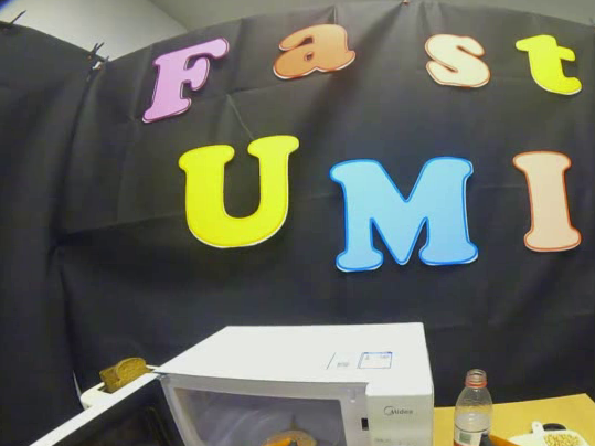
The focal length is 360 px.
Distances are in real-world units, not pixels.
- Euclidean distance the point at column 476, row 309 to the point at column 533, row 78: 30.5 in
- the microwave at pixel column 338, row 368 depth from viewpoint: 16.6 in
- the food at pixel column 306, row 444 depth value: 18.7 in
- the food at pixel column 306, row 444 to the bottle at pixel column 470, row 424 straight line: 10.8 in
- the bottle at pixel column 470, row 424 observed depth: 14.9 in
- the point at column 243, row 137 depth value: 36.5 in
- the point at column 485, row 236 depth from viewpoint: 29.2 in
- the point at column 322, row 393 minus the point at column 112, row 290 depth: -20.1 in
